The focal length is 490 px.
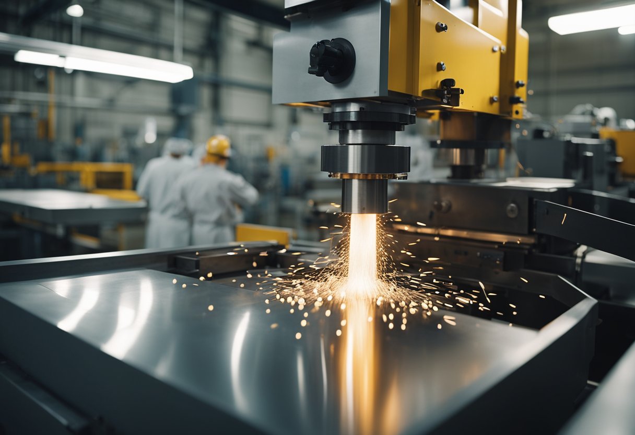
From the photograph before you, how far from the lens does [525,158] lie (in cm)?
168

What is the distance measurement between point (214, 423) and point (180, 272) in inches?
31.1

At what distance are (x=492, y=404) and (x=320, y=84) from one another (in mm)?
594

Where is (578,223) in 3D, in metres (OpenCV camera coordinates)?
(0.53, 0.01, 1.00)

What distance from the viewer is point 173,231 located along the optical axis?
454 centimetres

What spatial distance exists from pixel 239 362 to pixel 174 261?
741mm

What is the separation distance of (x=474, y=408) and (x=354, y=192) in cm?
49

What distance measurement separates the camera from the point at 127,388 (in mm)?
607

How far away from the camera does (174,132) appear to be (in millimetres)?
8508

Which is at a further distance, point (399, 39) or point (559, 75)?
point (559, 75)

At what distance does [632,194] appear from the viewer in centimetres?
238

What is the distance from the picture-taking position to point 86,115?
964 cm

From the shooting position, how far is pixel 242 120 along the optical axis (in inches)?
446

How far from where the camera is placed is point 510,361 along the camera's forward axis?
60cm

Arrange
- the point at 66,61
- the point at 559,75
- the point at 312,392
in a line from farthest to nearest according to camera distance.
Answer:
the point at 559,75 > the point at 66,61 > the point at 312,392

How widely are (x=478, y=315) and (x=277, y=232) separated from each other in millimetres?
2216

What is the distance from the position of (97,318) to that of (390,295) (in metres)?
0.53

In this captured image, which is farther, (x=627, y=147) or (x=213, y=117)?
(x=213, y=117)

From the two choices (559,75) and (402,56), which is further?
(559,75)

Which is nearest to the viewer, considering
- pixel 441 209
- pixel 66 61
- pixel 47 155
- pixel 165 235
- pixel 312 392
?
pixel 312 392

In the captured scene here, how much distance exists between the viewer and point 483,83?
1.15m

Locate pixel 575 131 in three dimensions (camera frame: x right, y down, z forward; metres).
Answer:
(1.23, -0.41, 2.35)

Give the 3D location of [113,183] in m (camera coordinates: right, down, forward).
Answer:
(-2.89, -0.48, 6.96)
